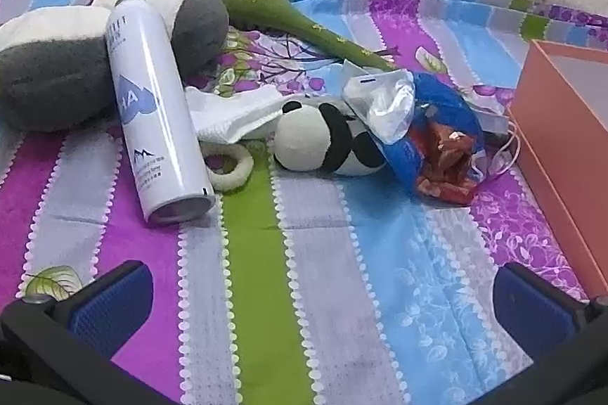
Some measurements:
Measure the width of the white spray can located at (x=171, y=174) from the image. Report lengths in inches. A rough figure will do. 2 inches.
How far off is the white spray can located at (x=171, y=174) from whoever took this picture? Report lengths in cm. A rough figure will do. 39 centimetres.
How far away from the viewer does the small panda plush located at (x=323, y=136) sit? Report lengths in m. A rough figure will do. 0.47 metres.
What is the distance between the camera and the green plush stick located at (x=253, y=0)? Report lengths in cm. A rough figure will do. 70 centimetres.
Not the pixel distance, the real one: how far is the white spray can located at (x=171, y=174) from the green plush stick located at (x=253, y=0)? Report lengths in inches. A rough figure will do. 15 inches.
